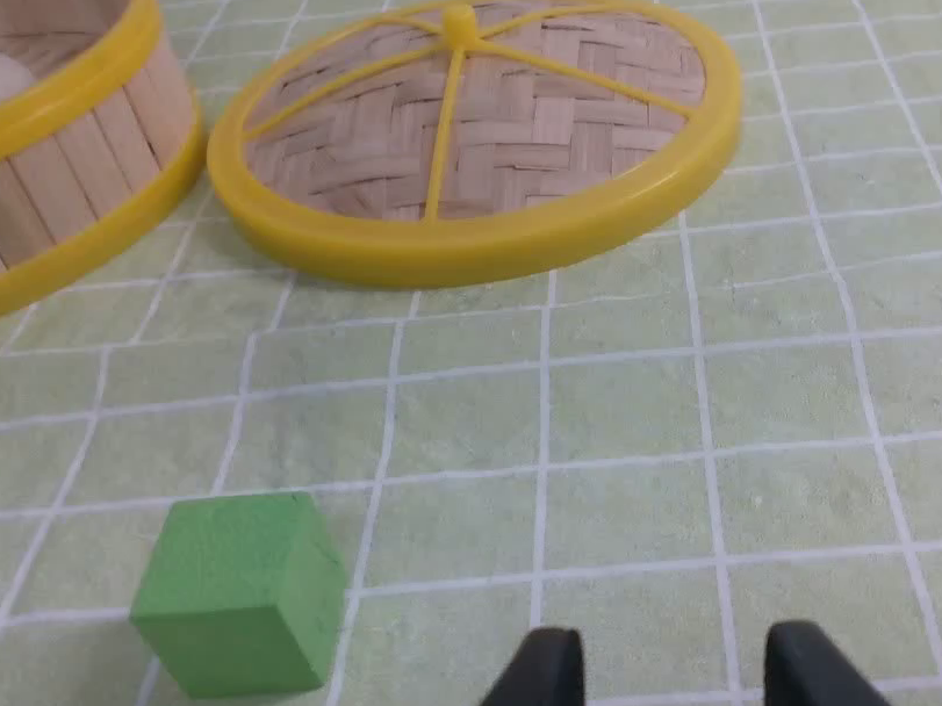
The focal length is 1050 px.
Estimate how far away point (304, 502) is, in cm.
25.4
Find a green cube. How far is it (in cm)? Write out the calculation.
Position in the image: (241, 592)
Opposite edges: (133, 603), (344, 590)
Apparent span = √((344 - 133)² + (603 - 590)²) = 211 px
True span ≈ 5.0 cm
Depth = focal length · true span / apparent span = 1050 · 5.0 / 211 = 24.9 cm
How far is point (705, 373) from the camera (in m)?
0.33
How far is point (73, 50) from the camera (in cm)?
49.6
